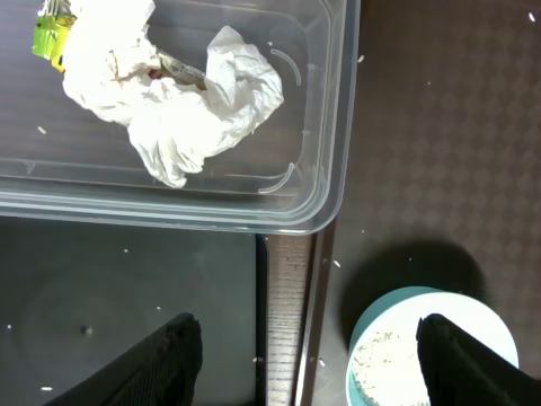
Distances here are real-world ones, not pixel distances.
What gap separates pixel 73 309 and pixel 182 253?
0.089 metres

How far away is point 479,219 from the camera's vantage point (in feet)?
0.880

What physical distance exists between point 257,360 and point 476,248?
0.191m

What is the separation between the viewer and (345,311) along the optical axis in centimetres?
27.8

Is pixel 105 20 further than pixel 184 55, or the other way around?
pixel 184 55

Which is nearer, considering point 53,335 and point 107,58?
point 107,58

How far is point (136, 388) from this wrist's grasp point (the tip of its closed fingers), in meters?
0.043

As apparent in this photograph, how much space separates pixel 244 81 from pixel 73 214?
0.115 m

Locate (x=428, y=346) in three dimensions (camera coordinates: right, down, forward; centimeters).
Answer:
(4.0, 3.6, 8.9)

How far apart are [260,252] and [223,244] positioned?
2.8 centimetres

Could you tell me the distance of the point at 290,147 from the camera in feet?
0.870

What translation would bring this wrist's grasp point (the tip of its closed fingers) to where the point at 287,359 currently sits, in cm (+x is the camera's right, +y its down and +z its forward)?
(0.5, 8.7, 18.9)

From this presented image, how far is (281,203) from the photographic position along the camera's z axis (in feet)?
0.876

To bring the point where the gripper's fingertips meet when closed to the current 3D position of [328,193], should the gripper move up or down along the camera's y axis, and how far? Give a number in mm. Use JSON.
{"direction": "up", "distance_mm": 38}

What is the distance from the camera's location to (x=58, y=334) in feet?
0.930

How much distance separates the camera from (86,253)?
27.6cm

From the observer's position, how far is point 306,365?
28.4 cm

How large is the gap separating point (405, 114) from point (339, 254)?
0.115 metres

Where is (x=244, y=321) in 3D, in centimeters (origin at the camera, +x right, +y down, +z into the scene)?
(-1.9, 9.0, 28.0)

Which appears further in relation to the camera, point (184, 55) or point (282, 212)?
point (184, 55)

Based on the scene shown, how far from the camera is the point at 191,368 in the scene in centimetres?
9.1

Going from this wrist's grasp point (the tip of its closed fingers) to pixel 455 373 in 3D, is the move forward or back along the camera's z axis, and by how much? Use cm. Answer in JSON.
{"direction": "back", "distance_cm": 2.3}

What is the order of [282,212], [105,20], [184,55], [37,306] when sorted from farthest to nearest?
[37,306]
[184,55]
[105,20]
[282,212]

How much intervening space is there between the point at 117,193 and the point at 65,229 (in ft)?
0.150

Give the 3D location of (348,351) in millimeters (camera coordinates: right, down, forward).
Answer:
(61, 114, 276)

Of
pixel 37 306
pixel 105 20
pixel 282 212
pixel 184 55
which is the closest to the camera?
pixel 282 212

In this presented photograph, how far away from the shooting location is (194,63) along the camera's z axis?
0.257 metres
